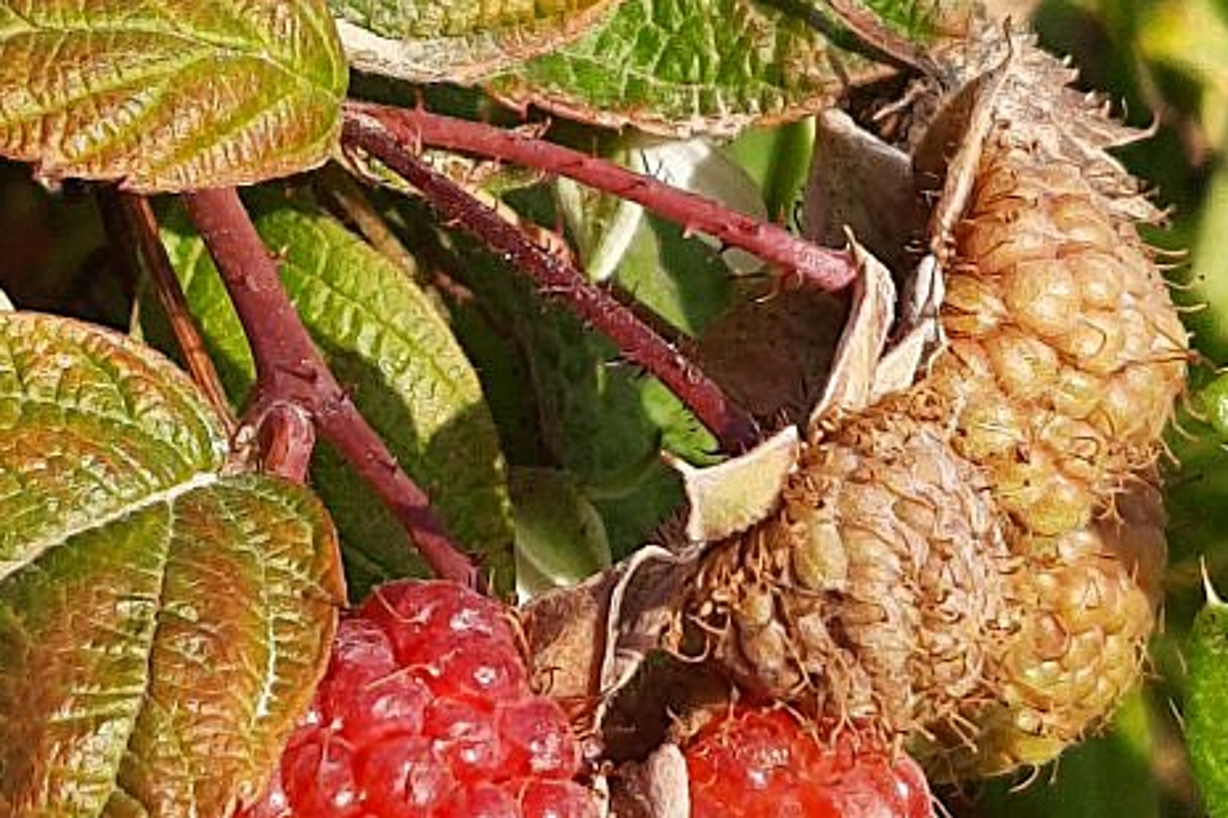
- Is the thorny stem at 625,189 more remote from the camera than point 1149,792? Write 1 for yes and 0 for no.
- 0
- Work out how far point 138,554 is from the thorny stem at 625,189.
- roughly 3.0 cm
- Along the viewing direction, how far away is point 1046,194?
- roughly 16.6 cm
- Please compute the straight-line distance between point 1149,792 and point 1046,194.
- roughly 4.5 cm
